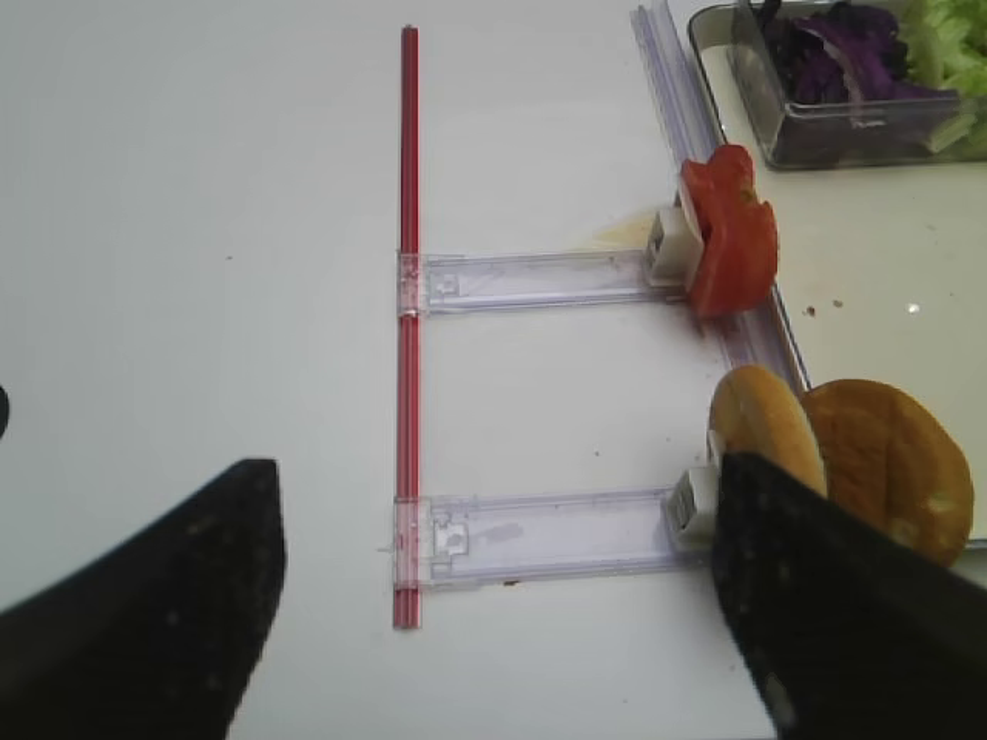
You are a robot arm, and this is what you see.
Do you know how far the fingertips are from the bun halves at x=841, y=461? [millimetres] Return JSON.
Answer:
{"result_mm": 212}
